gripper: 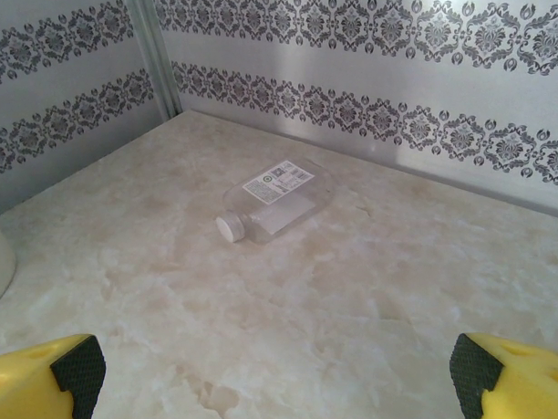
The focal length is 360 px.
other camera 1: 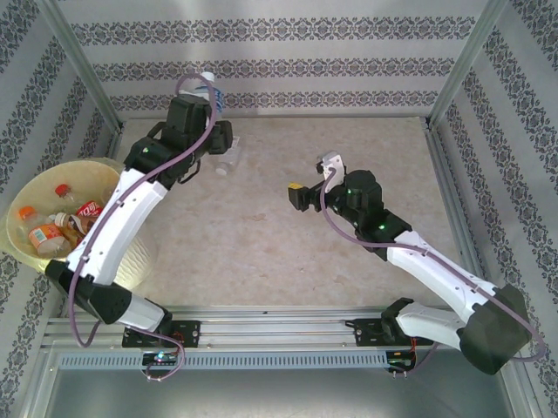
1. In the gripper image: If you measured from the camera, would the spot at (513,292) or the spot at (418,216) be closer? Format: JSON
{"estimate": "spot at (513,292)"}
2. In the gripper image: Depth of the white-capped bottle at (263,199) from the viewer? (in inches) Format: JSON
{"estimate_in": 18.6}
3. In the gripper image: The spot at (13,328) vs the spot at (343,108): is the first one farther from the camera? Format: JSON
{"estimate": false}
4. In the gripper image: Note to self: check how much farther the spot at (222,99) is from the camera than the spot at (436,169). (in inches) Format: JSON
{"estimate_in": 7.9}
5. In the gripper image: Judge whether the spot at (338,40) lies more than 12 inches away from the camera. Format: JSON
{"estimate": true}
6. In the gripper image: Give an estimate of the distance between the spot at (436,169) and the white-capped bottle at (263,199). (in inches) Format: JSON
{"estimate_in": 11.0}
